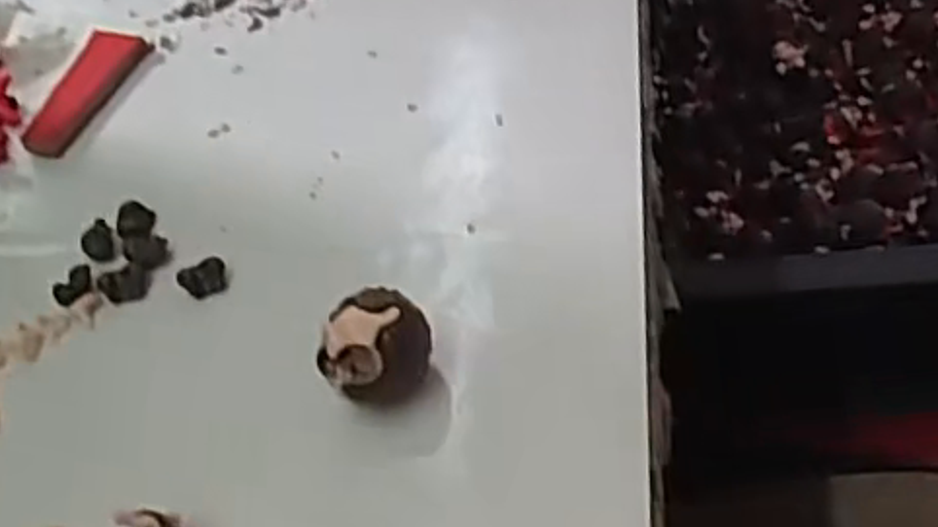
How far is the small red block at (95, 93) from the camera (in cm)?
33.2
